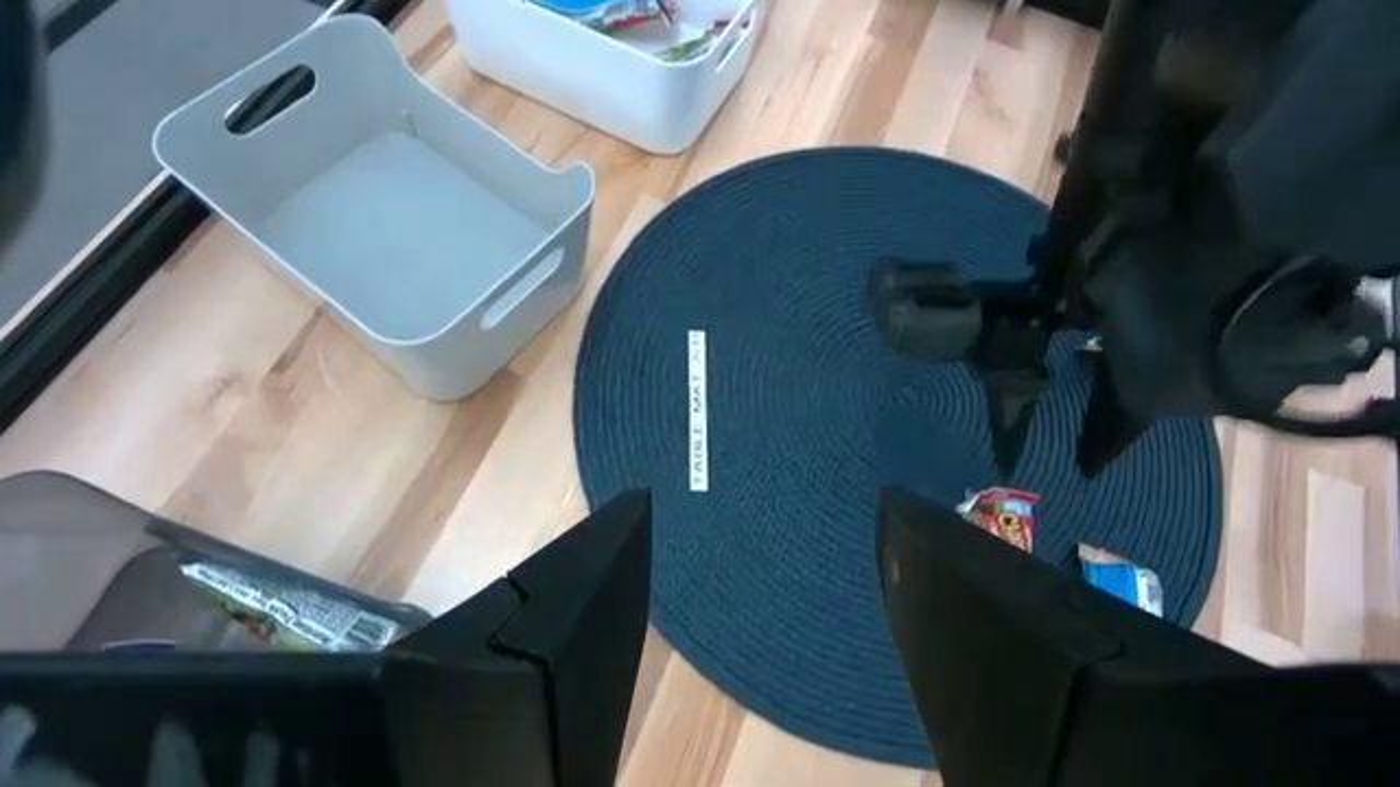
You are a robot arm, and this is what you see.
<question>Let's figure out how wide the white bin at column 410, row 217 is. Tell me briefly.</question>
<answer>roughly 0.138 m</answer>
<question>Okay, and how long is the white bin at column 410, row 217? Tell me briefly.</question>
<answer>About 0.208 m.</answer>
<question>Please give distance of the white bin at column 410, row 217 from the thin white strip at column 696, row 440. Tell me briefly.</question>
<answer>Roughly 0.227 m in a straight line.</answer>
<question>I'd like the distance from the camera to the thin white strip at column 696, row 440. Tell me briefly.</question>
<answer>Maybe 0.395 m.</answer>
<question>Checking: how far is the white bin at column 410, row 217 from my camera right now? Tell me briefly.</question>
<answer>It's about 0.435 m away.</answer>
